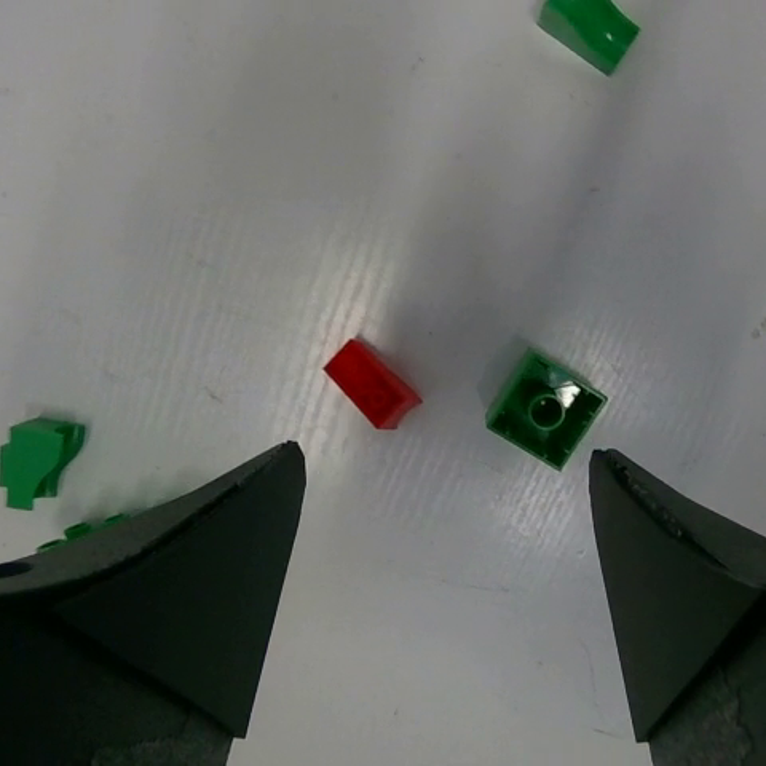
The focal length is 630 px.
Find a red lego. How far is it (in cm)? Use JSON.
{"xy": [367, 382], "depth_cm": 22.8}
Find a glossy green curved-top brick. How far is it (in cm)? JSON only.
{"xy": [591, 27], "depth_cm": 20.7}
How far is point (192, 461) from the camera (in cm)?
24.5
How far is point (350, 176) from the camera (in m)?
0.225
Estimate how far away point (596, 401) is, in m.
0.220
